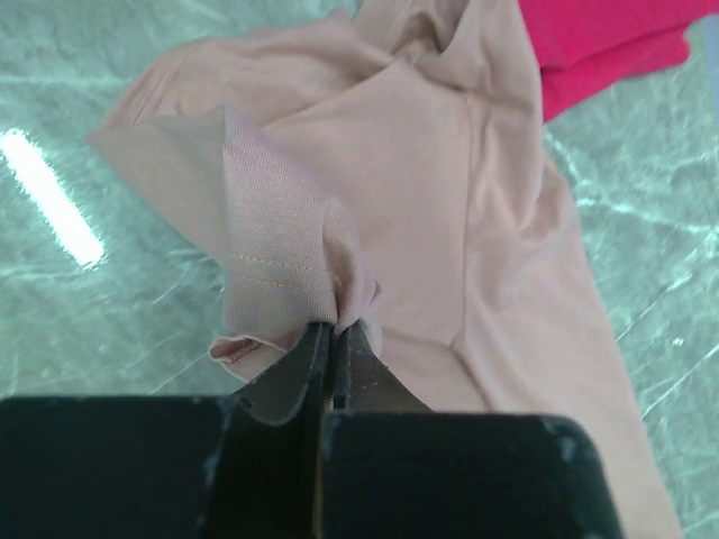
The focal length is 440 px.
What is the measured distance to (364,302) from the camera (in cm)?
14.7

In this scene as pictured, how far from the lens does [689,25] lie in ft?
1.079

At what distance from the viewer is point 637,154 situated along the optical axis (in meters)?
0.365

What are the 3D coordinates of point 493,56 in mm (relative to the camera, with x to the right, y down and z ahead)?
(83, -131, 265)

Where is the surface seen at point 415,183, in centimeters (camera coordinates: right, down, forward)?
(4.0, -6.2, 30.9)

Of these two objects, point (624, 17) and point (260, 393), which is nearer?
point (260, 393)

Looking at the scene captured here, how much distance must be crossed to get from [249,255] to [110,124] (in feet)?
0.544

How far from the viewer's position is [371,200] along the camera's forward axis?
0.991 feet

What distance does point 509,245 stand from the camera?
1.082ft

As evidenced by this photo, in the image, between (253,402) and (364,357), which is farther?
(364,357)

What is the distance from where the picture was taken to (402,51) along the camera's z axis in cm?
27.7

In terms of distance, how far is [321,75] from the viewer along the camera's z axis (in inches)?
10.85

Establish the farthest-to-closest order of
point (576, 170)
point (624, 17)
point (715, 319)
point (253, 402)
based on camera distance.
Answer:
point (715, 319)
point (576, 170)
point (624, 17)
point (253, 402)

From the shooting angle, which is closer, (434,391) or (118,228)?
(118,228)

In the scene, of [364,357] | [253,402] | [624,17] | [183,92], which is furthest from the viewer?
[624,17]

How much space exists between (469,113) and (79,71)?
23.7 cm

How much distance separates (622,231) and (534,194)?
0.125m

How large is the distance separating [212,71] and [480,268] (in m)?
0.229

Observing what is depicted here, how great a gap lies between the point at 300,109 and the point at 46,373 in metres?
0.224

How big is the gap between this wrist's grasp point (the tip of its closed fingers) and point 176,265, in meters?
0.164

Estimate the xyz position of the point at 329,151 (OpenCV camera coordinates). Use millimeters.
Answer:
(-18, -79, 287)

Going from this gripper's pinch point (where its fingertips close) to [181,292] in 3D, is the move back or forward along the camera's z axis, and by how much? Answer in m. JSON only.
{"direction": "forward", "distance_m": 0.127}

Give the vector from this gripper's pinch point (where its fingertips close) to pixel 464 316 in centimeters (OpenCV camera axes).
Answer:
(8.9, 1.6, 19.4)

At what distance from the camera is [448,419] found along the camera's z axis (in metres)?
0.033

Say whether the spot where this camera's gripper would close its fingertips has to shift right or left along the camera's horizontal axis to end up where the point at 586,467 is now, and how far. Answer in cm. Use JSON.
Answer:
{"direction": "right", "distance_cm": 2.2}

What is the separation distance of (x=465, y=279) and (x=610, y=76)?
17.7 cm

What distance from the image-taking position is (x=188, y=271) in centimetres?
27.5
